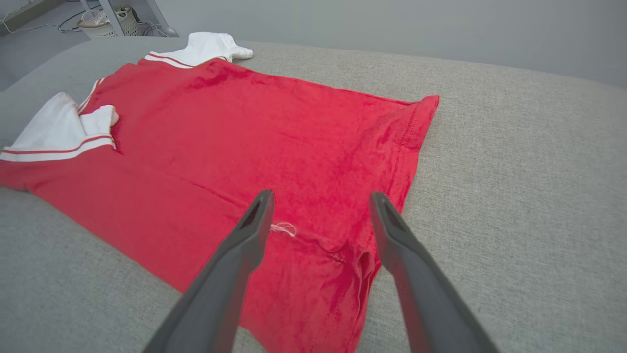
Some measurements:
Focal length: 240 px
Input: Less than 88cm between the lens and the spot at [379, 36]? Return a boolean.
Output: true
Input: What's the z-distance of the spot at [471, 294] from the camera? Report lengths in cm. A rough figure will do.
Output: 16cm
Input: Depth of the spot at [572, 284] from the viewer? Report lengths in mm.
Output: 151mm
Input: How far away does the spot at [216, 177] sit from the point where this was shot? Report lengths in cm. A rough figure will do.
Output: 23cm
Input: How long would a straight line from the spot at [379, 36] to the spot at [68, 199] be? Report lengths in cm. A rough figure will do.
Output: 57cm
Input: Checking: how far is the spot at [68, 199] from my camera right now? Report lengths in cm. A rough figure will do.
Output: 24cm
